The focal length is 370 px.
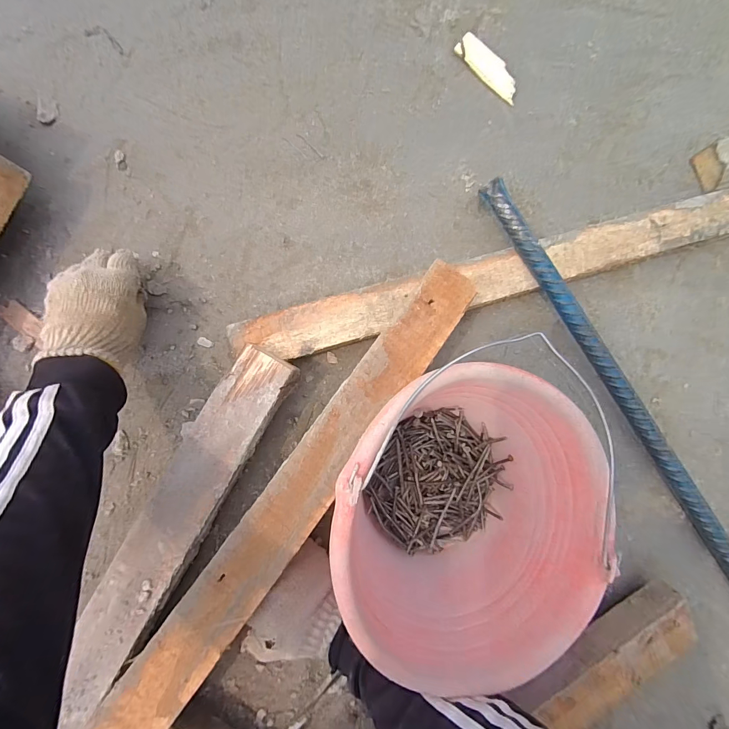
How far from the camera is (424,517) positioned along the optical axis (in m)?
0.421

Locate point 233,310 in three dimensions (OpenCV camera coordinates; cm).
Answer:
(-16.1, -6.6, 45.4)

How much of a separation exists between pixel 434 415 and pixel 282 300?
0.757ft

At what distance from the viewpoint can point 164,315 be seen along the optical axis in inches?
17.57

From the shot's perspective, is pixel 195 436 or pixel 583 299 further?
pixel 583 299

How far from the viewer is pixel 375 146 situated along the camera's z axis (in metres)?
0.491

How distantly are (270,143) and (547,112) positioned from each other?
384 mm

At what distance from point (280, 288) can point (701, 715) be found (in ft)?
2.420

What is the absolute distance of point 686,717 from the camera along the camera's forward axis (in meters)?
0.452

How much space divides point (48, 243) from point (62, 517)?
1.220 feet

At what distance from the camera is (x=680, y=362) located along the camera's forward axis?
49.8 centimetres

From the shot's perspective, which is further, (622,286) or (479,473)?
(622,286)

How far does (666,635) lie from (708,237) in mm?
482

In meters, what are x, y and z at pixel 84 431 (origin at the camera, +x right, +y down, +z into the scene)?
(-0.216, 0.052, 0.285)

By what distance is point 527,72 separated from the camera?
51.5 centimetres

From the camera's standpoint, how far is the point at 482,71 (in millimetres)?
507

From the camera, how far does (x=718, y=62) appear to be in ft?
1.802

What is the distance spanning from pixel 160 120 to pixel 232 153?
0.325 ft

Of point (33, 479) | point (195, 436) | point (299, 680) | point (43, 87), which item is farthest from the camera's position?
point (43, 87)

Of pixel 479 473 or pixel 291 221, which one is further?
pixel 291 221

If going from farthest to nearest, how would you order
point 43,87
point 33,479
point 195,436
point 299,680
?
point 43,87, point 299,680, point 195,436, point 33,479

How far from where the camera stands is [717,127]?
0.536 metres

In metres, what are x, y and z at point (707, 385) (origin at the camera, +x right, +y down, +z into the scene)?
(0.460, 0.028, 0.496)
